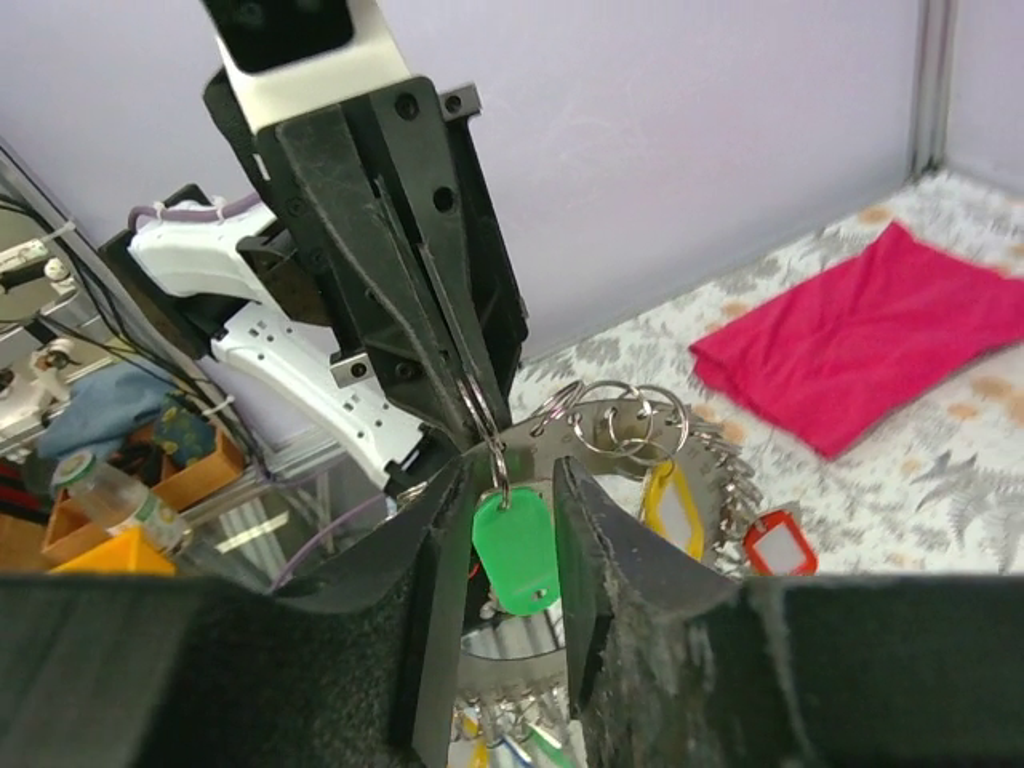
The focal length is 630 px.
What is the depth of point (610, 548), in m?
0.091
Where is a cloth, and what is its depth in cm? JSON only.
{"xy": [844, 348], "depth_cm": 64.6}
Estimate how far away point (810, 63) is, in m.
0.764
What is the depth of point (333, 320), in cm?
24.1
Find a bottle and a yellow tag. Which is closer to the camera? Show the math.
Bottle: pixel (112, 496), depth ≈ 71.9 cm
Yellow tag: pixel (669, 492), depth ≈ 18.5 cm
Comparison: 18.5 < 71.9
Answer: yellow tag
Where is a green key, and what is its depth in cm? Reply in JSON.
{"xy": [514, 540], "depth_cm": 17.2}
